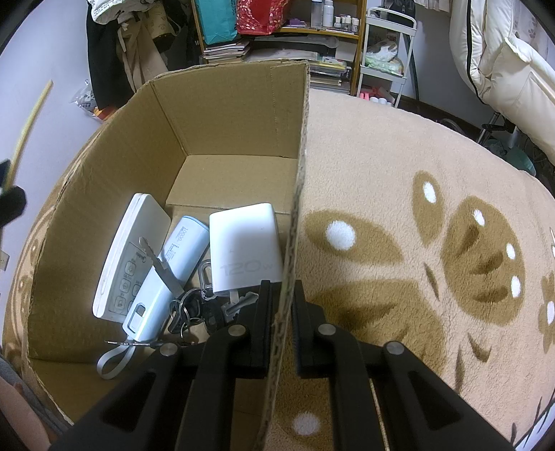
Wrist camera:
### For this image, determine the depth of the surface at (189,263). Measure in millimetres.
160 millimetres.

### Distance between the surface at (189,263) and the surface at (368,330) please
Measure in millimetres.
Somewhere around 147 millimetres.

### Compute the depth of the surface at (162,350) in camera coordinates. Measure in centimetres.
About 6.1 centimetres from the camera.

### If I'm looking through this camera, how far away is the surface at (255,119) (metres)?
0.186 metres.

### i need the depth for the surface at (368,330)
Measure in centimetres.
That's 14.6 centimetres.

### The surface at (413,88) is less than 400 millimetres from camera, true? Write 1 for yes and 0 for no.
0

